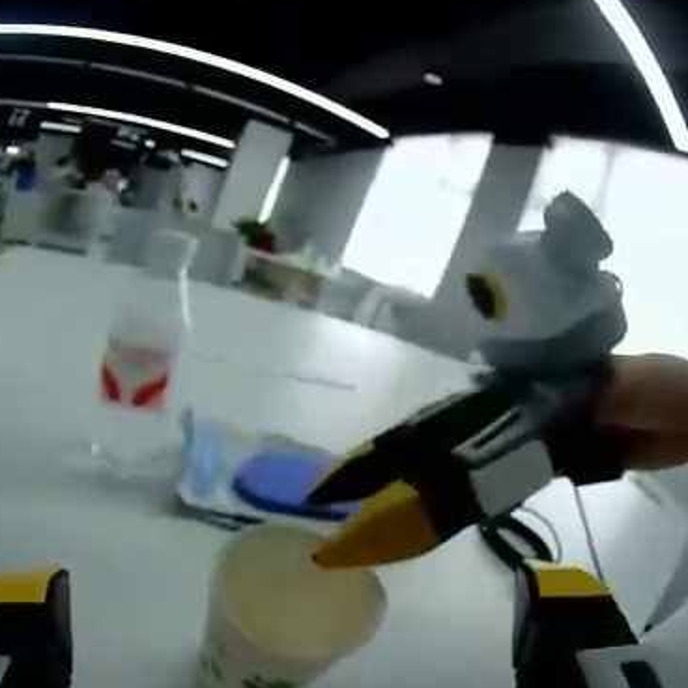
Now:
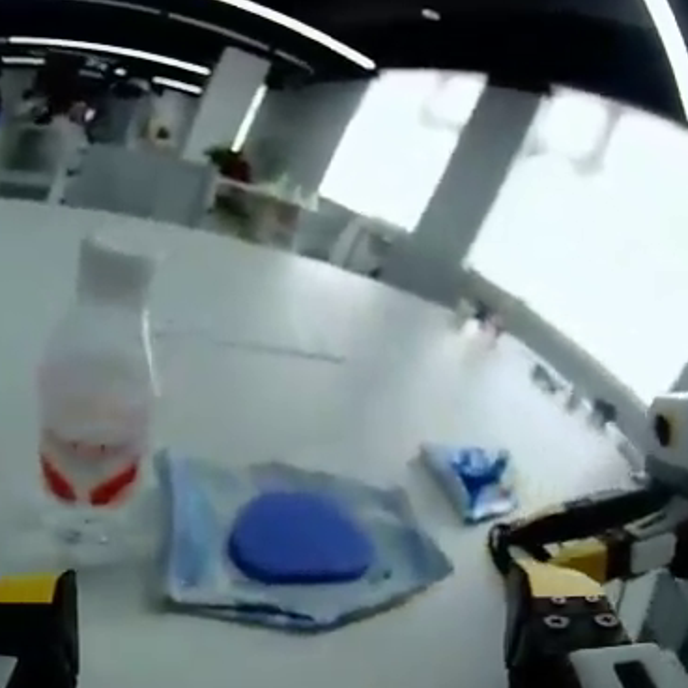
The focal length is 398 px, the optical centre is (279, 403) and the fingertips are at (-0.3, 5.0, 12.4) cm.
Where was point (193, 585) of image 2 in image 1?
[202, 499]
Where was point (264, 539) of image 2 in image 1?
[264, 479]
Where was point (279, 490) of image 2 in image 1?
[281, 452]
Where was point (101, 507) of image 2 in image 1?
[139, 408]
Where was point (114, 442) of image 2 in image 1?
[160, 349]
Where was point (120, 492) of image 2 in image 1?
[155, 397]
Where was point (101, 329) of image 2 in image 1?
[151, 291]
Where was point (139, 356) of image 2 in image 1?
[178, 315]
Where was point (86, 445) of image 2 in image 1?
[139, 352]
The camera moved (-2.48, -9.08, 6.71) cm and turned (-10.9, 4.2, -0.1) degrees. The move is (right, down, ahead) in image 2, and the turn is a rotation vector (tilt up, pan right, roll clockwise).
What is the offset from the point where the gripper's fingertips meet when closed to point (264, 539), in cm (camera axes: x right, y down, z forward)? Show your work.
Same point in image 1: (264, 479)
Lens distortion: small
With the camera's turn undone = (264, 479) rotated by (10.9, -4.2, 0.1) degrees = (235, 402)
Disparity in y = 402 - 539 = -137 px
Pixels from centre = 402 - 403 = -1 px
Depth = (focal length * move down - pixels from centre * move ahead) / disparity = (398 * (-9.08) - (-1) * 6.71) / (-137) = (-3613.84 - (-6.71)) / (-137) = -3607.13 / (-137) = 26.3 cm
Right of the camera ≈ -1.0 cm
Down from the camera ≈ 9.3 cm
From the fingertips = (right, down, depth) - fingertips = (-1.0, 9.3, 26.3) - (-0.3, 5.0, 12.4) = (-0.7, 4.3, 13.9) cm
Between the fingers? no
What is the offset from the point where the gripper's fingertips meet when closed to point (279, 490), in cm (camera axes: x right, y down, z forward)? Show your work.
Same point in image 1: (281, 452)
Lens distortion: small
With the camera's turn undone = (281, 452) rotated by (10.9, -4.2, 0.1) degrees = (252, 376)
Disparity in y = 376 - 490 = -114 px
Pixels from centre = 376 - 403 = -27 px
Depth = (focal length * move down - pixels from centre * move ahead) / disparity = (398 * (-9.08) - (-27) * 6.71) / (-114) = (-3613.84 - (-181.17)) / (-114) = -3432.67 / (-114) = 30.1 cm
Right of the camera = (x - centre x) * depth / focal length = (279 - 279) * 30.1 / 398 = 0.0 cm
Down from the camera = (y - centre y) * depth / focal length = (490 - 403) * 30.1 / 398 = 6.6 cm
From the fingertips = (right, down, depth) - fingertips = (0.0, 6.6, 30.1) - (-0.3, 5.0, 12.4) = (0.3, 1.6, 17.7) cm
Between the fingers? no
